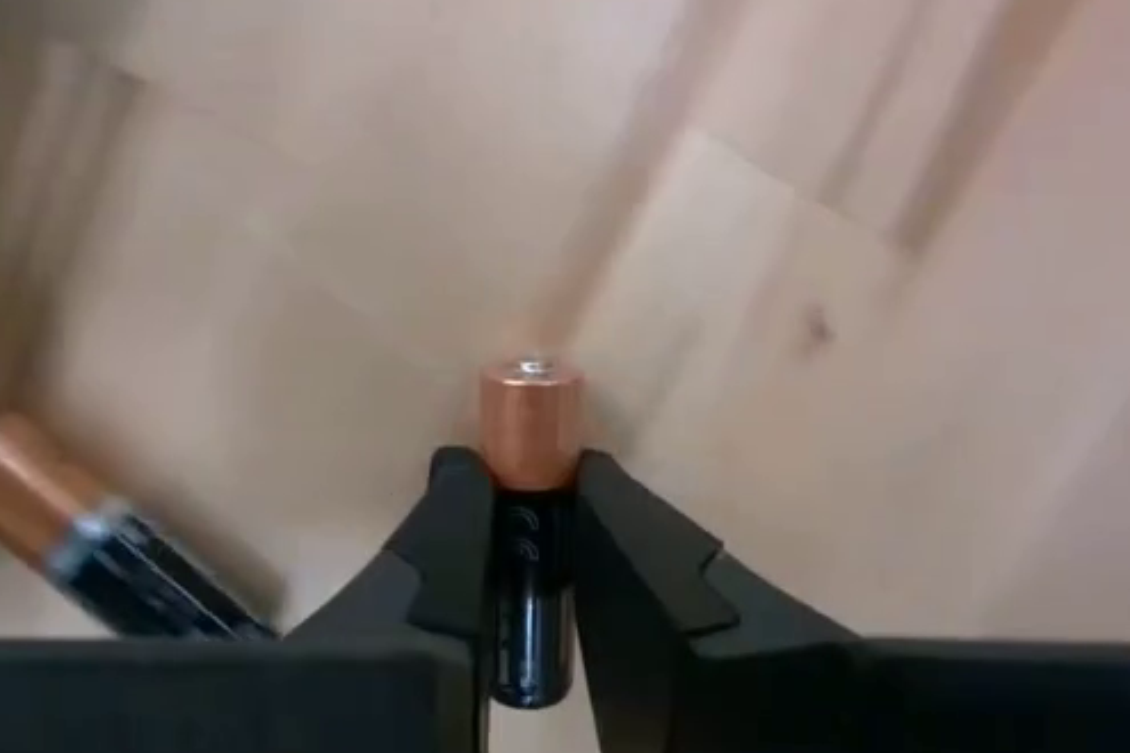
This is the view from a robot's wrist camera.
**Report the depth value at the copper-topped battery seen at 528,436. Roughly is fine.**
~93 mm.

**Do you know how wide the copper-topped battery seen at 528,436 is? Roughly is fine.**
~13 mm.

